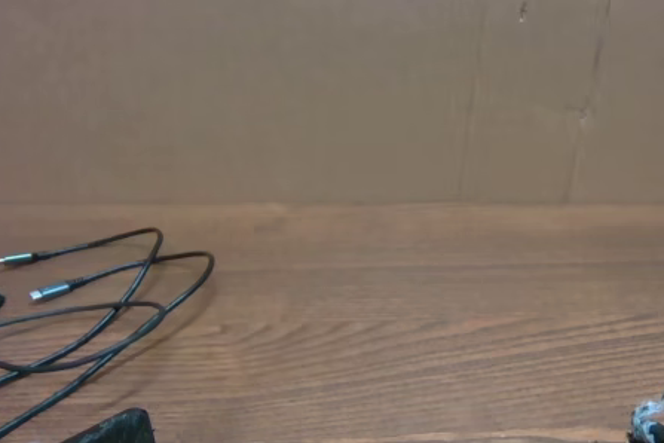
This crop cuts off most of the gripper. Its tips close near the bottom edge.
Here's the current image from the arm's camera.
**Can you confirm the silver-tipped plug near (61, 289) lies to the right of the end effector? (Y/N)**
N

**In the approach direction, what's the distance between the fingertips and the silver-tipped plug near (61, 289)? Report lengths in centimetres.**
30.0cm

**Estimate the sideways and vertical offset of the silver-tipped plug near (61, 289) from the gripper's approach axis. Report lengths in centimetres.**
left 29.7cm, down 12.9cm

